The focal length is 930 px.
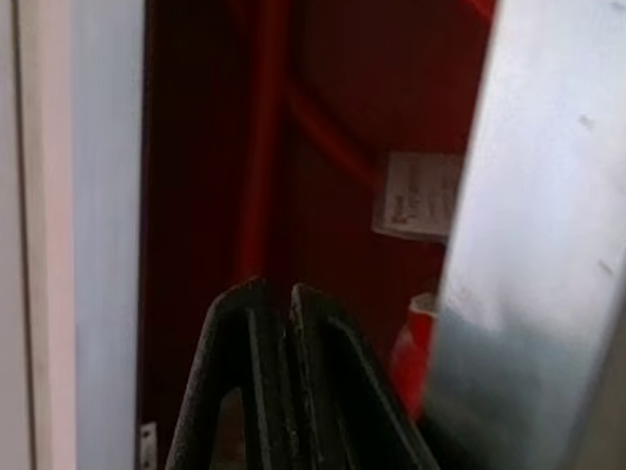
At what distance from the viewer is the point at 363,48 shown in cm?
62.6

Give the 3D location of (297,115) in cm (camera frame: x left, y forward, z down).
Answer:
(1.2, 62.4, -7.6)

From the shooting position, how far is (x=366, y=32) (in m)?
0.62

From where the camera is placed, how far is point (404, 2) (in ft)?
2.01

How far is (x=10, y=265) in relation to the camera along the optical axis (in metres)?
0.77

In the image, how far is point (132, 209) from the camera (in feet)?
1.62

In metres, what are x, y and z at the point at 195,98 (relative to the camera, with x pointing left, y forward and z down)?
(0.076, 0.604, -0.086)

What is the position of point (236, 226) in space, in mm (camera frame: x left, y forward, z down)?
(51, 606, -5)

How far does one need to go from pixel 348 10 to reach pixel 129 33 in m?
0.20

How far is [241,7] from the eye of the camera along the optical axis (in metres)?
0.56

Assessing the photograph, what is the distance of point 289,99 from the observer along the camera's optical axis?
2.038 ft

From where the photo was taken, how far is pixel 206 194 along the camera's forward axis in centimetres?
62.3

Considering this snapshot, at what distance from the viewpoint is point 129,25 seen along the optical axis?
0.46 meters

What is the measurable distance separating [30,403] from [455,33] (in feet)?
1.60
